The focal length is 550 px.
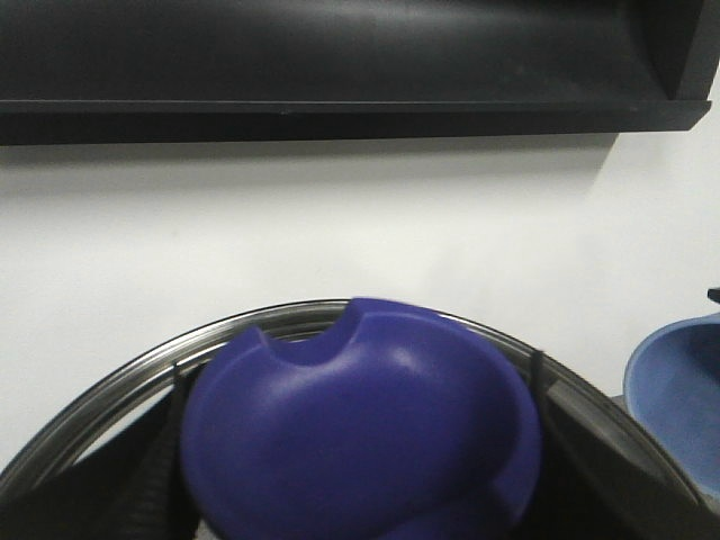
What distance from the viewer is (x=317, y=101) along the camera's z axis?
327mm

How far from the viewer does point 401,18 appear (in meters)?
0.355

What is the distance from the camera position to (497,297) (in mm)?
503

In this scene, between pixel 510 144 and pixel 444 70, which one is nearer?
pixel 444 70

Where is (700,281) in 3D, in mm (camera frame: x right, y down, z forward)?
(352, 38, 578)

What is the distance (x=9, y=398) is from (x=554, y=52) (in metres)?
0.453

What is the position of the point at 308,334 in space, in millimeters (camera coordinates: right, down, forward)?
(-14, 25, 153)

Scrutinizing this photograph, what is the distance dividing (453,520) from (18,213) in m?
0.353

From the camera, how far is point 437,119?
347 millimetres

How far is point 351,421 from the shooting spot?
0.087m

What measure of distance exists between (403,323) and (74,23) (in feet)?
0.897

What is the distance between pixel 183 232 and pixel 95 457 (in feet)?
1.077

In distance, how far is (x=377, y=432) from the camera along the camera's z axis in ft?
0.285

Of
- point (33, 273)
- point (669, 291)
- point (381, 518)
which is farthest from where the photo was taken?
point (669, 291)

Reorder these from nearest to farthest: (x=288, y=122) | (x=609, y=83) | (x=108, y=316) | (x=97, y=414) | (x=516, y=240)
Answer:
(x=97, y=414), (x=288, y=122), (x=108, y=316), (x=609, y=83), (x=516, y=240)

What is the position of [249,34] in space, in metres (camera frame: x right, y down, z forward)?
(-0.064, -0.120, 0.316)

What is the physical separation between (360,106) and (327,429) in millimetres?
264

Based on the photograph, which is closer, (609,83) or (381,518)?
(381,518)

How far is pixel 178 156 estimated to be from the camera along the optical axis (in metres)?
0.365

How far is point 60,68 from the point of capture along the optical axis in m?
0.280

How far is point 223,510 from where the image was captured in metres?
0.072

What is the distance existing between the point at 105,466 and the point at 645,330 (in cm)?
61.1

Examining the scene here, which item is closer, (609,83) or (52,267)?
(52,267)
